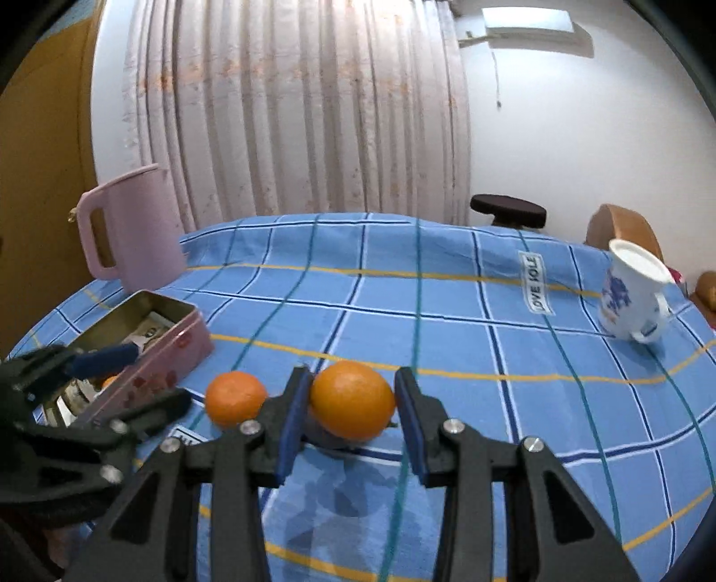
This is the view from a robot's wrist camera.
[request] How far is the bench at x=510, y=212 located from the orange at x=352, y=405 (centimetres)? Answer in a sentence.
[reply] The bench at x=510, y=212 and the orange at x=352, y=405 sit about 198.5 cm from each other.
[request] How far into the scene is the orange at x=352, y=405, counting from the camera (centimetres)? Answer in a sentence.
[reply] The camera is separated from the orange at x=352, y=405 by 10.7 cm.
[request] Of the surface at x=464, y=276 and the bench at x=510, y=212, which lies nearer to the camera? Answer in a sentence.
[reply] Of the surface at x=464, y=276 and the bench at x=510, y=212, nearest the camera position is the surface at x=464, y=276.
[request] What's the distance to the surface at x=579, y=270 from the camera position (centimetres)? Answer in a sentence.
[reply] The estimated depth of the surface at x=579, y=270 from the camera is 27.5 cm.
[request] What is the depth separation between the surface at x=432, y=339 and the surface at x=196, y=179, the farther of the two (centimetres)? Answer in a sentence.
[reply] The front-to-back separation from the surface at x=432, y=339 back to the surface at x=196, y=179 is 62.4 cm.
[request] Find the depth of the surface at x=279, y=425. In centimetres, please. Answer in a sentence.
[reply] From the viewpoint of this photo, the surface at x=279, y=425 is 7.8 cm away.
